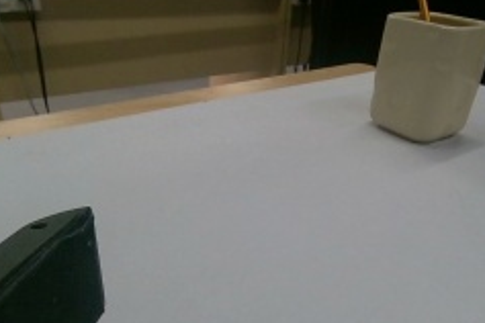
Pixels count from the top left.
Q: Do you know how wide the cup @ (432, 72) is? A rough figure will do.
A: 4 inches
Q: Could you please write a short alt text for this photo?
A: A cream cup with a pencil-like stick in it stands on a pale tabletop, with a dark gripper part at the lower left.
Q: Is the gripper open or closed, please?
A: Only one dark finger-like part is visible at the lower left, so I can't tell whether the gripper is open or closed.
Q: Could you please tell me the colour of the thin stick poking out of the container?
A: Orange-yellow
